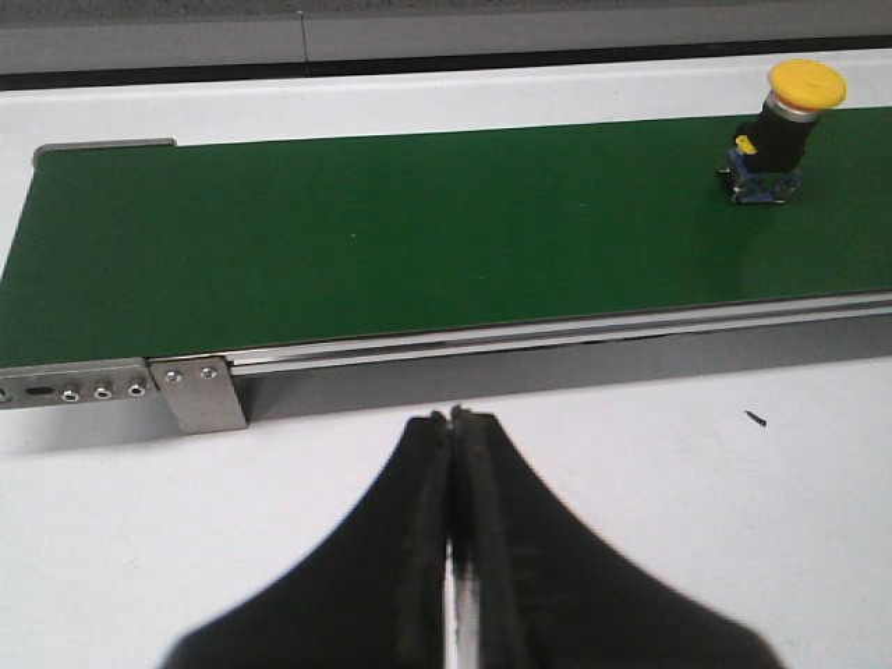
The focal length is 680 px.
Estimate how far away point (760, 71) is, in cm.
61.4
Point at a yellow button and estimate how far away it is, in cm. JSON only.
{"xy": [806, 84], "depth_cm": 35.5}
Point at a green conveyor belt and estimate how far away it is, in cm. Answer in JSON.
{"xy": [154, 250], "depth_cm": 35.7}
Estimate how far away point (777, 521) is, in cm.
36.0
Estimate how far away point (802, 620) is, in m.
0.329
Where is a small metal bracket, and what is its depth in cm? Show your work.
Pixel: (197, 389)
Edges: (167, 404), (232, 383)
Size in the image = sqrt((232 - 167)**2 + (404 - 383)**2) = 68 px
Physical size ~ 3.6 cm
Depth = focal length * physical size / size in the image = 680 * 3.6 / 68 = 36.0 cm
